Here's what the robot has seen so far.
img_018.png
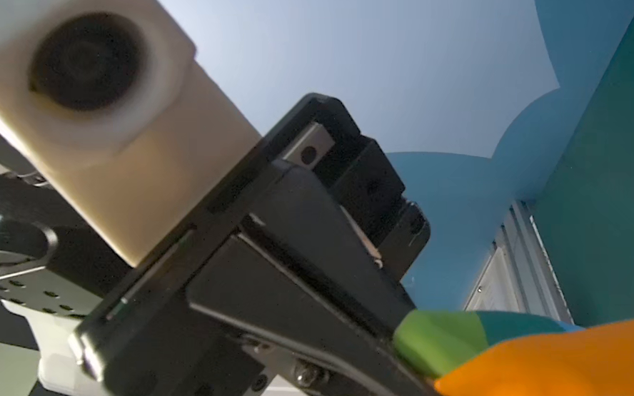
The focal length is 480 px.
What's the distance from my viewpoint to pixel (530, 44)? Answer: 56.0 cm from the camera.
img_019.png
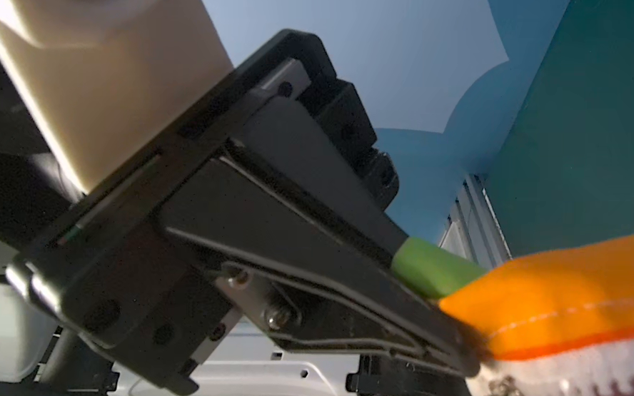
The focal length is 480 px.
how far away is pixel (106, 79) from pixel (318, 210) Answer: That's roughly 5.8 cm.
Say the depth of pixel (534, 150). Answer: It's roughly 50.3 cm from the lens.
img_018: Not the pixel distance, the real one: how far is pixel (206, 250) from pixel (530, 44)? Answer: It comes to 54.5 cm.
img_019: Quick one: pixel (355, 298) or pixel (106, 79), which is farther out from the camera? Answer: Pixel (106, 79) sits farther back.
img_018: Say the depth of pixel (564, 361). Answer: Its depth is about 8.5 cm.
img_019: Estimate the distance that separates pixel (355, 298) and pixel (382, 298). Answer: That's roughly 0.6 cm.
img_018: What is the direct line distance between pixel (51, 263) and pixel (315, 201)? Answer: Best guess: 16.2 cm.
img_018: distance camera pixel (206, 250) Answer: 14.9 cm or so.
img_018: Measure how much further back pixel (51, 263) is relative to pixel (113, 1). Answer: Pixel (51, 263) sits 15.4 cm further back.
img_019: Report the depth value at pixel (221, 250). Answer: Roughly 12.4 cm.
